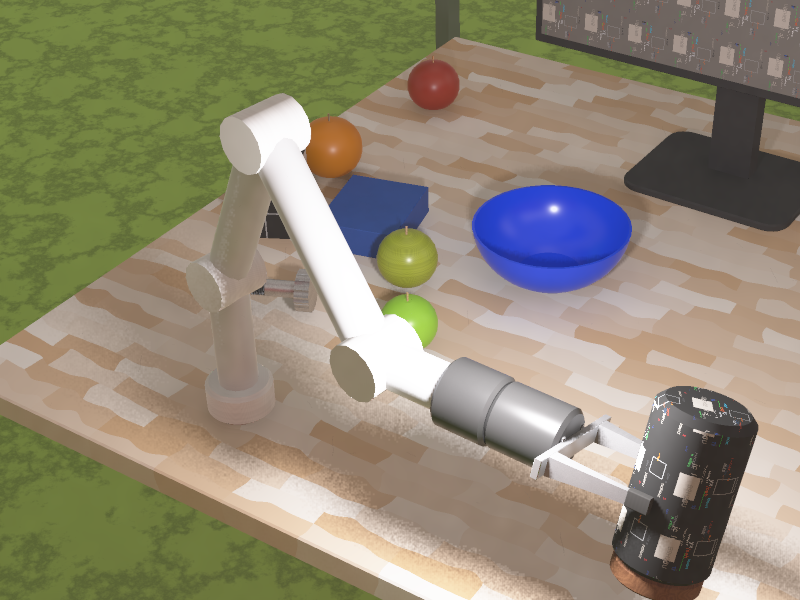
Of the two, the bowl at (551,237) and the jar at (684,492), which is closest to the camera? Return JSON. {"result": "jar"}
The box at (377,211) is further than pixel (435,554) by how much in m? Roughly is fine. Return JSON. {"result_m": 0.4}
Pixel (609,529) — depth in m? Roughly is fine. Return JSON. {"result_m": 1.3}
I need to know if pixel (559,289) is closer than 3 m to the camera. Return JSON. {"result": true}
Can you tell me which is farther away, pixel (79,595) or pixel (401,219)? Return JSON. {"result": "pixel (79,595)"}
